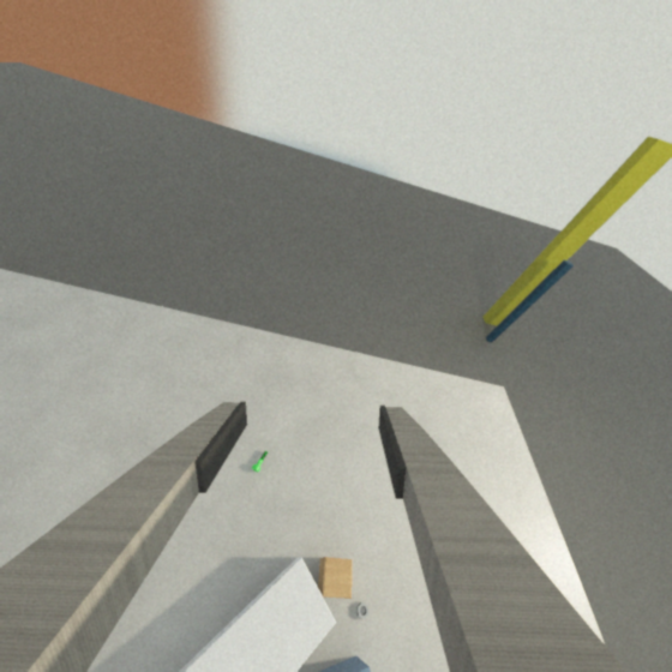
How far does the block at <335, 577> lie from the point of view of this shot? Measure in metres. 0.231
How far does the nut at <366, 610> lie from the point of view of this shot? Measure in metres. 0.238
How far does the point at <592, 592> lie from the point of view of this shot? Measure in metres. 0.958
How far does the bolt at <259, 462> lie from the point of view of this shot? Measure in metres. 0.294
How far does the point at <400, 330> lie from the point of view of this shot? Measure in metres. 1.662
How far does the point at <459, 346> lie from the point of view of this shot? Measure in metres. 1.697
